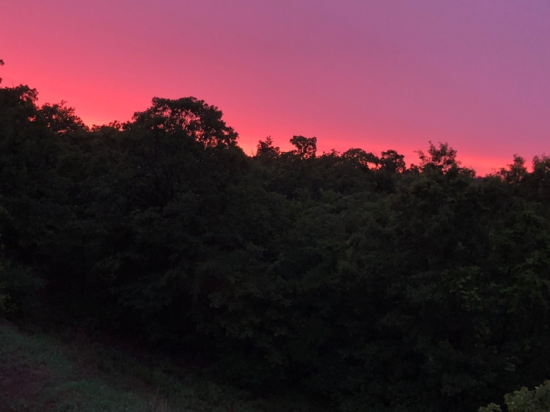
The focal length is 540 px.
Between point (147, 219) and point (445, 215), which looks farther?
point (147, 219)

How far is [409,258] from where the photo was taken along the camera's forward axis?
79.8ft

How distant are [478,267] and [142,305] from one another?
16.7 m

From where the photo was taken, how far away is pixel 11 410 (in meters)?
15.9

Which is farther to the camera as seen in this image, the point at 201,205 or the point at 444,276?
the point at 201,205

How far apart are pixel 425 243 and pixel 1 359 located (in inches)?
700

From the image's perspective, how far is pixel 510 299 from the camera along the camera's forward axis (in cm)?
2208

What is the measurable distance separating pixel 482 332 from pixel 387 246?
18.0 feet

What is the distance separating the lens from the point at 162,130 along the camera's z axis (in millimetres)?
28785

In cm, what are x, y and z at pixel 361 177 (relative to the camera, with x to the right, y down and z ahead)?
(711, -236, 4552)

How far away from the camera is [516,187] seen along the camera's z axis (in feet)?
78.7

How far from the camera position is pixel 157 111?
94.2 feet

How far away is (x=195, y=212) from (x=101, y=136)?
58.3 feet

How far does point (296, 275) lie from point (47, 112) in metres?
18.3

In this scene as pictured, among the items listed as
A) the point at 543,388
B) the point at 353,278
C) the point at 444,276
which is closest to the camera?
the point at 543,388

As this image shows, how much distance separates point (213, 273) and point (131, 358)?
666 cm

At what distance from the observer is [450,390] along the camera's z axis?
2157cm

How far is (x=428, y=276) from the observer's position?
22811 millimetres

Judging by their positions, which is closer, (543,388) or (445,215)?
(543,388)

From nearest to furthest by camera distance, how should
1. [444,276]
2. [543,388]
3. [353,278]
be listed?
1. [543,388]
2. [444,276]
3. [353,278]

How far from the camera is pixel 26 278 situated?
1062 inches

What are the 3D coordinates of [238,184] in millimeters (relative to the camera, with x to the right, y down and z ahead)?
(-2104, -1215, 30385)

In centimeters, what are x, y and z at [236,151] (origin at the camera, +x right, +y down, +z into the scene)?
(-216, -302, 3001)
